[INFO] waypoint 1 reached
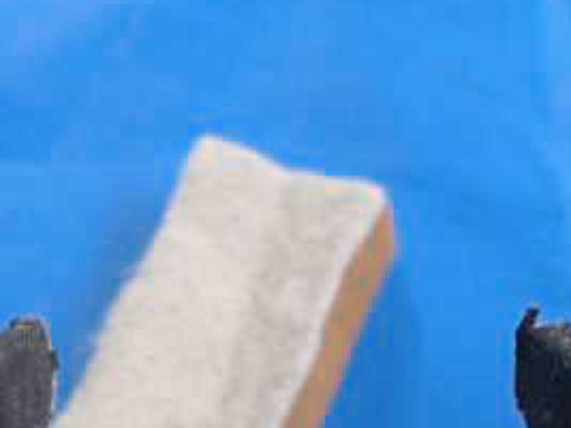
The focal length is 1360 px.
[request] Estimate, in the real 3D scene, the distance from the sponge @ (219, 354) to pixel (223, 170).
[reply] Approx. 5.4 centimetres.
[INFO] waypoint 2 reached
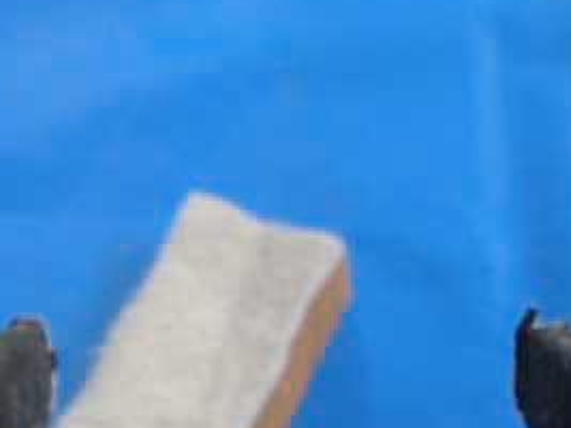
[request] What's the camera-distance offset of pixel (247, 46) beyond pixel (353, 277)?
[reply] Approx. 7.4 centimetres.
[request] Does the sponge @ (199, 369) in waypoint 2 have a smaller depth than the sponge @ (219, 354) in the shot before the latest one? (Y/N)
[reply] N.
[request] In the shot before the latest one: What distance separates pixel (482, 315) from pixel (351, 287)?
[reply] Approx. 3.9 centimetres.
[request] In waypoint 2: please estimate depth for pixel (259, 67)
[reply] Approx. 52.7 centimetres.
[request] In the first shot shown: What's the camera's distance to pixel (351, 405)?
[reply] Approx. 35.4 centimetres.
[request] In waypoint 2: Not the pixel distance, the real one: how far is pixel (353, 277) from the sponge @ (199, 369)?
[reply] Approx. 7.9 centimetres.
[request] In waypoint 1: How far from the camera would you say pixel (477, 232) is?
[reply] Approx. 38.3 centimetres.
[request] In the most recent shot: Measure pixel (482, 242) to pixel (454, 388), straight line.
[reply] Approx. 6.2 centimetres.
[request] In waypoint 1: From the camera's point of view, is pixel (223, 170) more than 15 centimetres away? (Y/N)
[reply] Y.
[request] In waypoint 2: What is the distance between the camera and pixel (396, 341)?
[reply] Approx. 44.3 centimetres.
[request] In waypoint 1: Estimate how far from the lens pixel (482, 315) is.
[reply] Approx. 36.8 centimetres.
